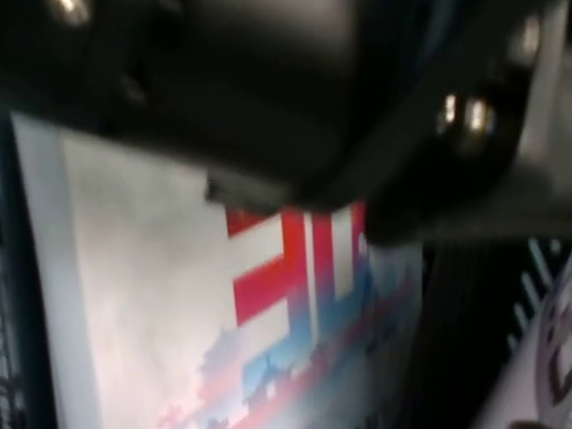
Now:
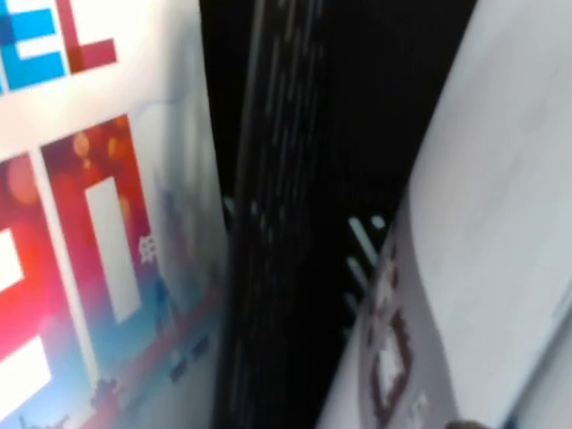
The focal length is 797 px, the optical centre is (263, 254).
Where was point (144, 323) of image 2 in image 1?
[353, 305]
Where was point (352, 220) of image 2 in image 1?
[531, 240]
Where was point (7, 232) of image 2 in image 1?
[279, 217]
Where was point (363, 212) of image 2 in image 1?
[544, 236]
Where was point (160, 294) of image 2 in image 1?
[368, 283]
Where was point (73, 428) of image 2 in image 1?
[297, 374]
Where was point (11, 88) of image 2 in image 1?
hidden
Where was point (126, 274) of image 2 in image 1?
[347, 263]
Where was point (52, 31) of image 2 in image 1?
hidden
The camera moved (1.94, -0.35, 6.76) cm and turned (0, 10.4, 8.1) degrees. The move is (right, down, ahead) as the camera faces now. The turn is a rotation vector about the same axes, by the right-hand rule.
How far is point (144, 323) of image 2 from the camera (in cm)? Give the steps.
Match in image 1: (353, 305)
Lens distortion: small
With the camera's turn undone = (353, 305) rotated by (0, -10.4, -8.1) degrees = (215, 302)
Parallax in x = 215 - 144 = 71 px
Pixels from centre = 215 - 263 = -48 px
Depth = (focal length * move right - pixels from centre * move ahead) / parallax = (797 * 1.94 - (-48) * 6.76) / 71 = (1546.18 - (-324.48)) / 71 = 1870.66 / 71 = 26.3 cm
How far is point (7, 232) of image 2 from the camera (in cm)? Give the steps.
Match in image 1: (279, 217)
Lens distortion: small
With the camera's turn undone = (279, 217) rotated by (0, -10.4, -8.1) degrees = (128, 225)
Parallax in x = 128 - 7 = 121 px
Pixels from centre = 128 - 263 = -135 px
Depth = (focal length * move right - pixels from centre * move ahead) / parallax = (797 * 1.94 - (-135) * 6.76) / 121 = (1546.18 - (-912.6)) / 121 = 2458.78 / 121 = 20.3 cm
